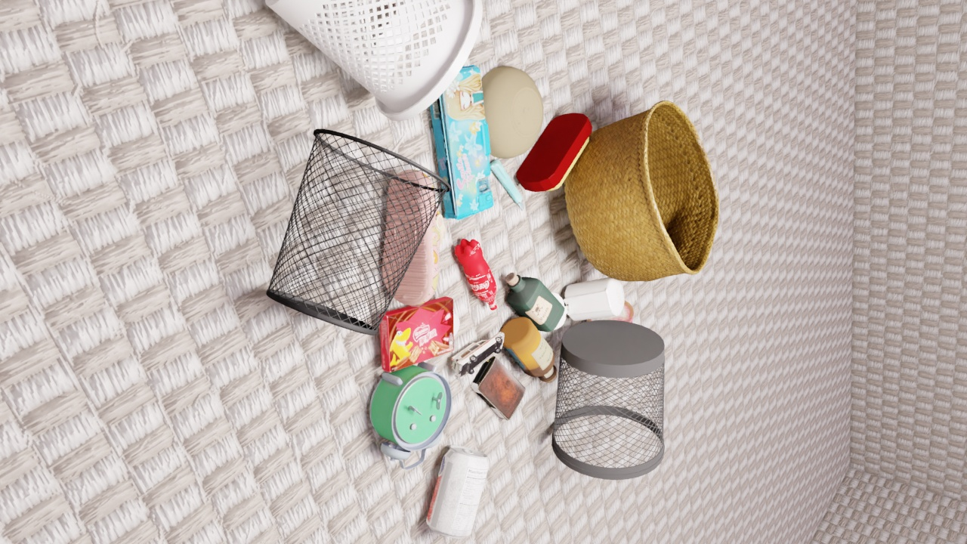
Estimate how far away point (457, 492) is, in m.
1.12
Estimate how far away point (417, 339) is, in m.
1.05
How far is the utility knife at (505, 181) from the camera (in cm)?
119.5
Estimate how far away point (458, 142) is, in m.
1.06
